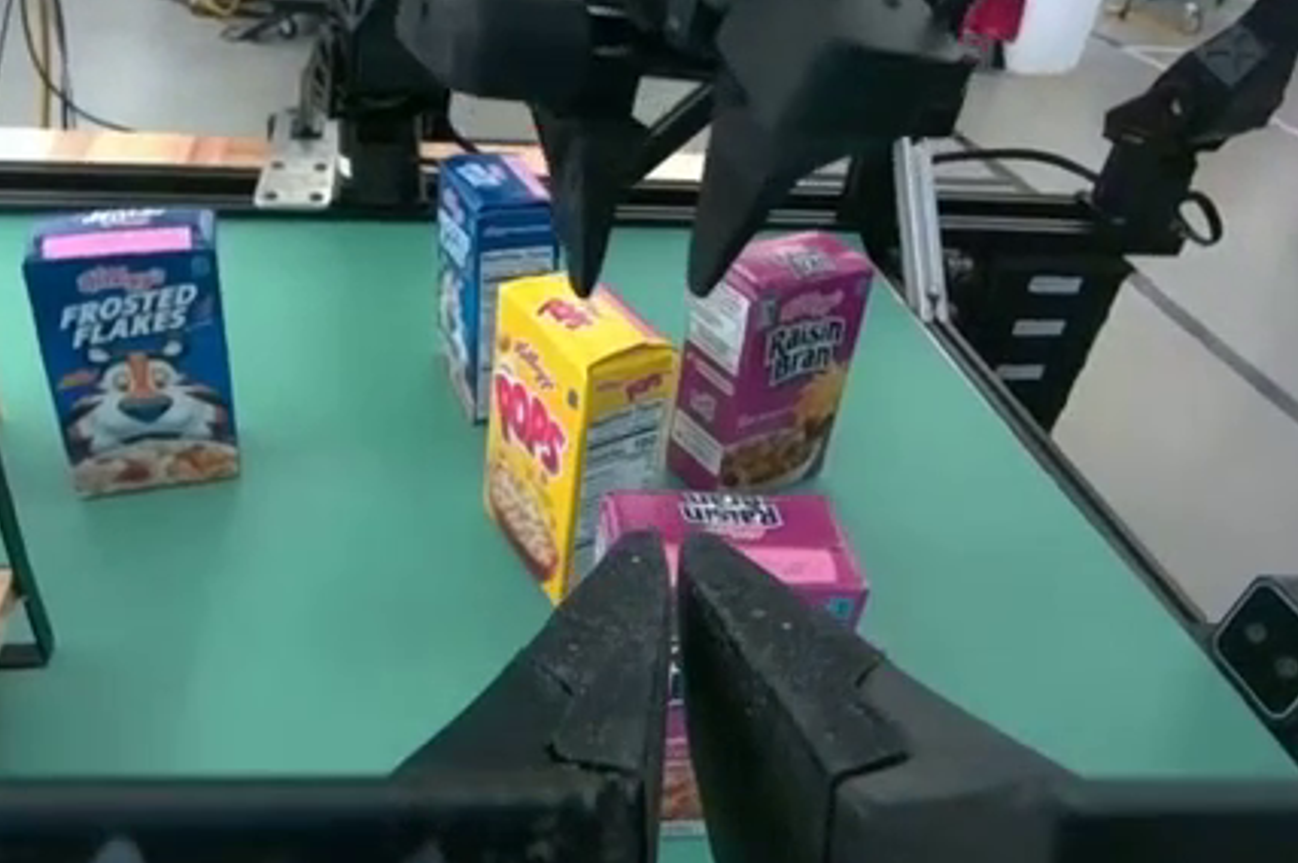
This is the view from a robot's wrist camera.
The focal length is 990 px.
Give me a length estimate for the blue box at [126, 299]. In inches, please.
5
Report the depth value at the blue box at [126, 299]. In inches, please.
16
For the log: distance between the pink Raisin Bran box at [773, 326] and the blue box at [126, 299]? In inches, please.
11
